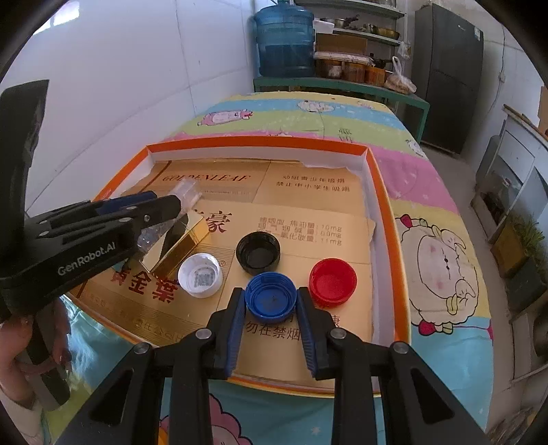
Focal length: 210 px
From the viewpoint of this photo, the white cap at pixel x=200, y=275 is 14.3 centimeters away.
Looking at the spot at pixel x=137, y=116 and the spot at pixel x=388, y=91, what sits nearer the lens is the spot at pixel x=137, y=116.
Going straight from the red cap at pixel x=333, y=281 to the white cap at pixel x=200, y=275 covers 9.2 centimeters.
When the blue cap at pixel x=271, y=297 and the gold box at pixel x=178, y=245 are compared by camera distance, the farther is the gold box.
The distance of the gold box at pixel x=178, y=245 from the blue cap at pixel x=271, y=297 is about 7.9 centimeters.
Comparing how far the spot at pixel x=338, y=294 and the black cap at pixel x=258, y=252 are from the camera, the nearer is the spot at pixel x=338, y=294.
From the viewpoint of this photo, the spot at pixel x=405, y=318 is 9.1 centimeters away.
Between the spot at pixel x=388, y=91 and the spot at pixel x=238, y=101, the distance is 66.4 centimeters.
